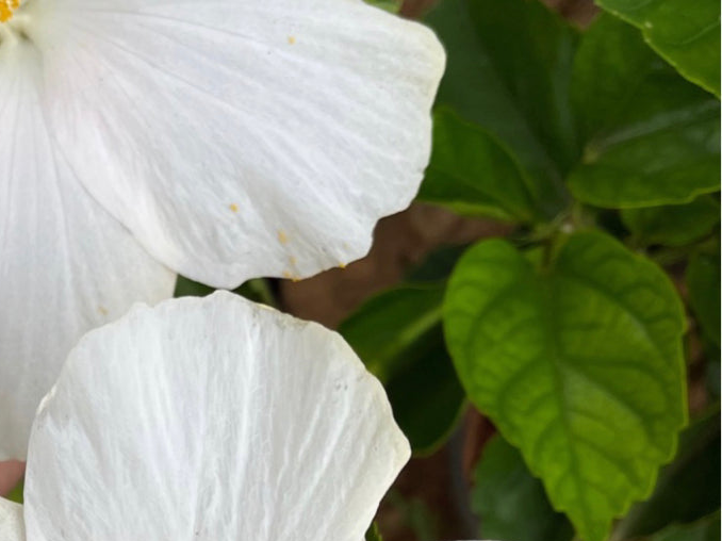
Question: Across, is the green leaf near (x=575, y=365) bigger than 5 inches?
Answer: No

